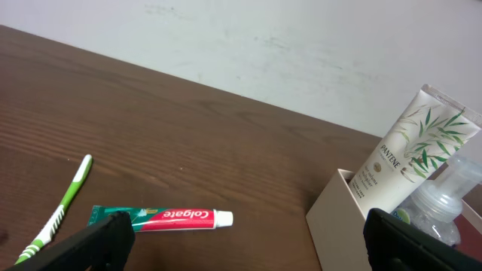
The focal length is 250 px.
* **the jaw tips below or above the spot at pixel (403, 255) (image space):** Above.
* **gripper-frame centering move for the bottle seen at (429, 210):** Right by 183 mm and down by 97 mm.
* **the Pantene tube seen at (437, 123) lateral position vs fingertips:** Right by 166 mm.
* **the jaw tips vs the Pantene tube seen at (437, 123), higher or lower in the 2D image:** Lower.
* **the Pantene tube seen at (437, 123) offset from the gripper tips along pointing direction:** 119 mm.
